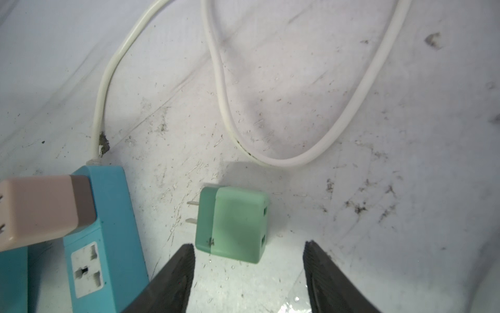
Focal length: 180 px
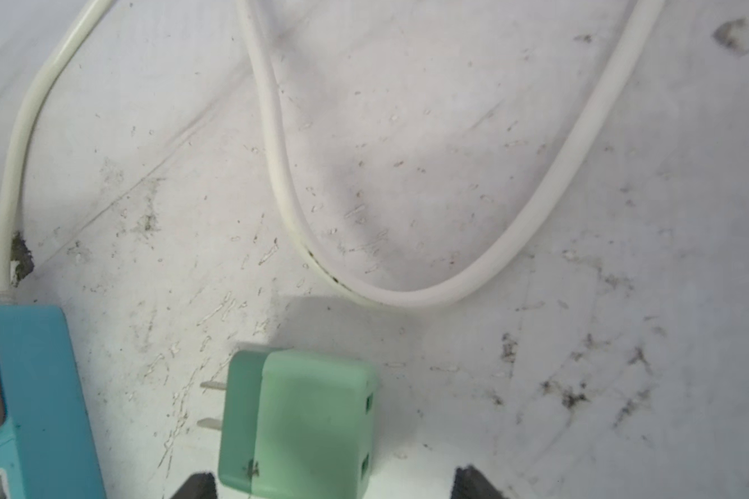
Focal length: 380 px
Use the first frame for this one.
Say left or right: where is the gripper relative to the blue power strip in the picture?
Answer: Right
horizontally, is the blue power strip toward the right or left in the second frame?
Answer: Left
